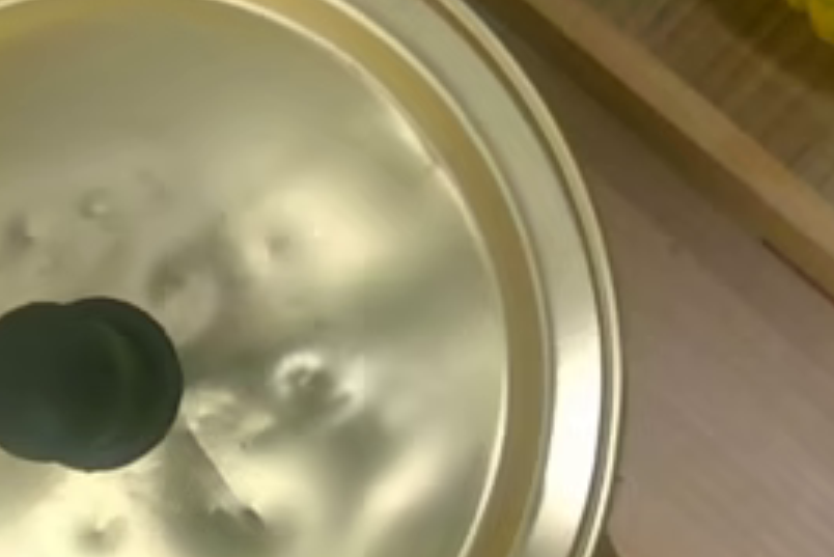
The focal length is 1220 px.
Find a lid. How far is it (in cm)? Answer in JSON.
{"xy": [303, 262], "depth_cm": 19.9}
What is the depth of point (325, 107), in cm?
20.1
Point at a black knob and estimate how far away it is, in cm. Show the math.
Pixel: (76, 381)
Endpoints: (74, 303), (74, 468)
Apparent size = 468 - 303 = 165 px
Real size ≈ 2.4 cm
Distance from the camera = focal length * real size / apparent size = 1220 * 2.4 / 165 = 17.7 cm
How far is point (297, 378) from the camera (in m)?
0.197
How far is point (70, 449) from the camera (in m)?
0.175
